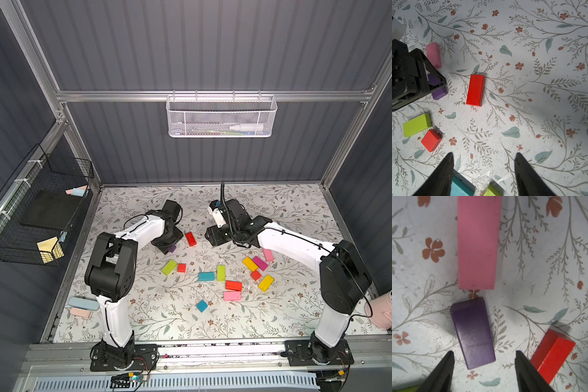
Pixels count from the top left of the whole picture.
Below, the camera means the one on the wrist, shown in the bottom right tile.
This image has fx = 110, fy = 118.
Q1. What would the purple block at (x=473, y=331) measure tip to tip? Answer in a sentence.
A1. A ruler laid along the purple block at (x=473, y=331) would read about 6.0 centimeters.

Q2. Nearer to camera: the purple block at (x=473, y=331), or the red block at (x=552, y=353)? Answer in a sentence.
A2. The purple block at (x=473, y=331) and the red block at (x=552, y=353) differ in depth, and the closer of them is the purple block.

Q3. Do you know how wide the purple block at (x=473, y=331) is? Answer in a sentence.
A3. The physical width of the purple block at (x=473, y=331) comes out to 2.9 centimeters.

Q4. How much distance separates the camera from the pink block at (x=478, y=243)? Answer in a sentence.
A4. The distance between the lens and the pink block at (x=478, y=243) is 7.5 centimeters.

